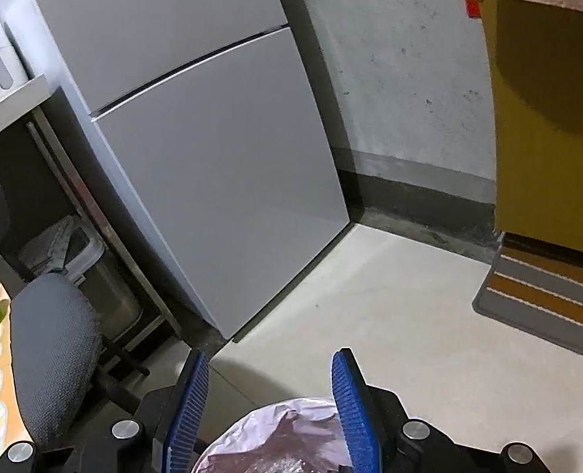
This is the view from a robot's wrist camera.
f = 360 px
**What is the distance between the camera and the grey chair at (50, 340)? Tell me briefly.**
It's 305 mm away.

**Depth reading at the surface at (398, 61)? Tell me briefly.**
Its depth is about 733 mm.

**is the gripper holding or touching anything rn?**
It doesn't look like it's gripping anything, though there's a crumpled plastic bag right behind the fingertips.

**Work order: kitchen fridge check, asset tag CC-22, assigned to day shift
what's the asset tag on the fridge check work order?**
The asset tag is CC-22.

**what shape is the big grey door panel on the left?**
It's a flat rectangle, seen at a tilt.

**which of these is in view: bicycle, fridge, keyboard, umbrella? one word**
Fridge

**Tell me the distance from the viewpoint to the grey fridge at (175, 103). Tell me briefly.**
That's 608 mm.

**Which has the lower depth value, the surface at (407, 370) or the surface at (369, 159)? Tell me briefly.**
Closer: the surface at (407, 370)

